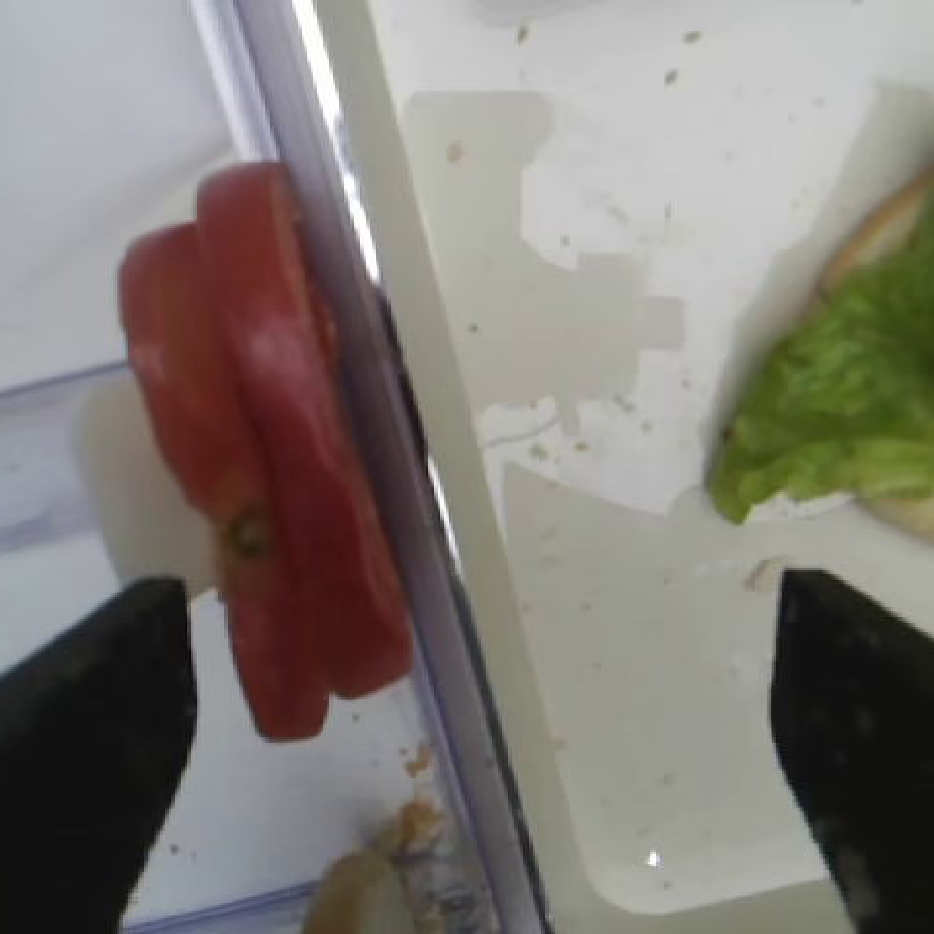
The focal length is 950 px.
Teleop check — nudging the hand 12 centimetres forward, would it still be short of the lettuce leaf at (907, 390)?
No.

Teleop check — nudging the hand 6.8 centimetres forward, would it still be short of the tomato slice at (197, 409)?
No.

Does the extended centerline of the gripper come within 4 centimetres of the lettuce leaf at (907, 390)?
No.

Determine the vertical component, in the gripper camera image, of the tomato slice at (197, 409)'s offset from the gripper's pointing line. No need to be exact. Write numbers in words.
Two centimetres up.

